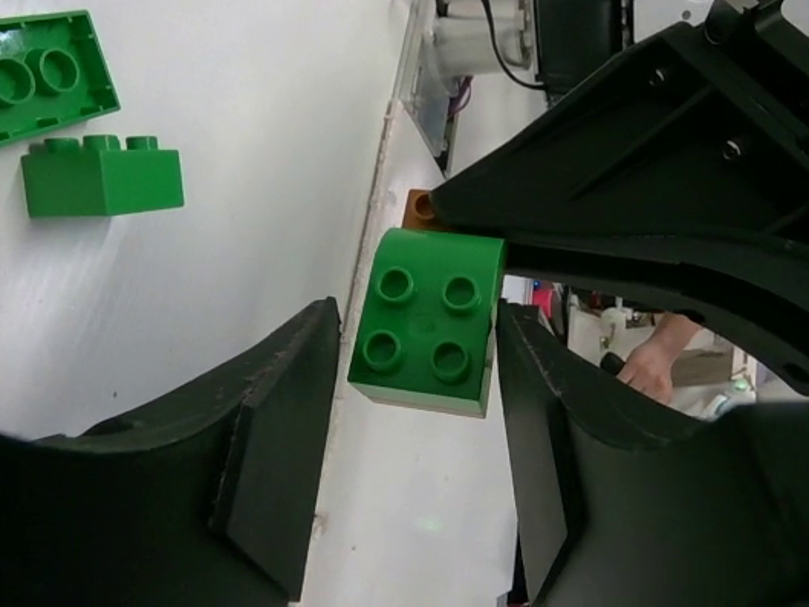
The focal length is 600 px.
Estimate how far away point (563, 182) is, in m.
0.17
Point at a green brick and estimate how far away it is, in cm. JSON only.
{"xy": [90, 179], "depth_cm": 17.3}
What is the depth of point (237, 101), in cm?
27.5
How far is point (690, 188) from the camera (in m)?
0.16
